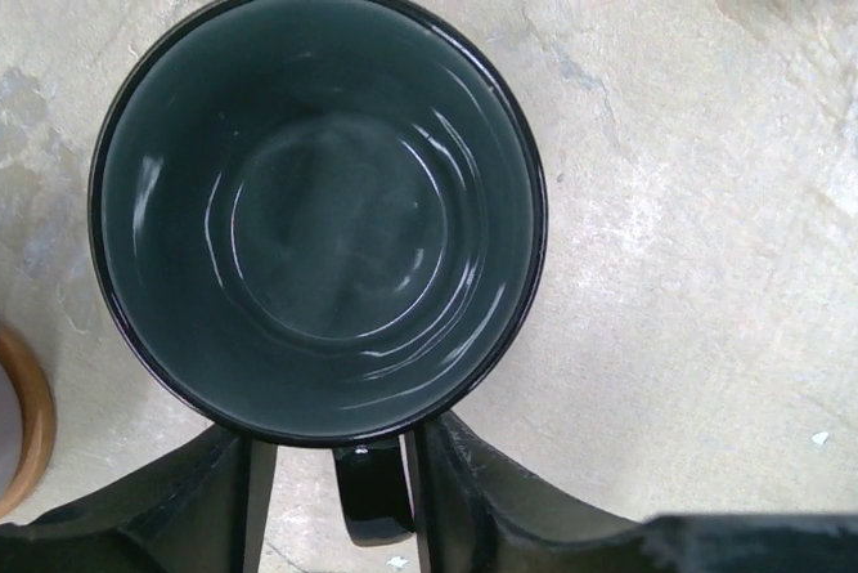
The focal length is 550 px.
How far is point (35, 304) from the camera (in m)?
0.195
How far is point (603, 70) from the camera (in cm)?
18.7
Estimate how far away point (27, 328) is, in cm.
19.6
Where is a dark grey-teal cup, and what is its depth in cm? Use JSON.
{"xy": [317, 218], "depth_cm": 13.4}
